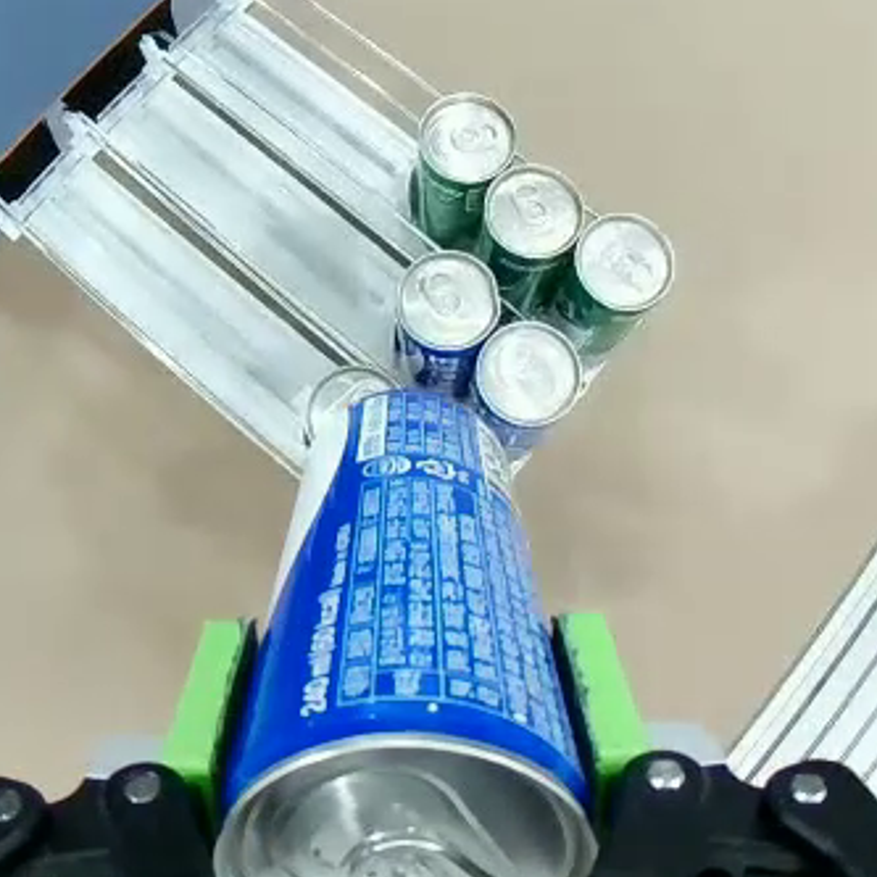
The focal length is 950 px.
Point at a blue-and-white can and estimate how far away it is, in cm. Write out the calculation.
Position in the image: (449, 293)
Edge pixels: (397, 309), (491, 332)
Size in the image = √((491 − 397)² + (332 − 309)²) = 97 px
Real size ≈ 4.7 cm
Distance from the camera = focal length × real size ÷ size in the image = 950 × 4.7 ÷ 97 = 46.0 cm
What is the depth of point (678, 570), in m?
0.57
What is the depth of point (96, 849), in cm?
9.5
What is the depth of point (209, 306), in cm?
60.1
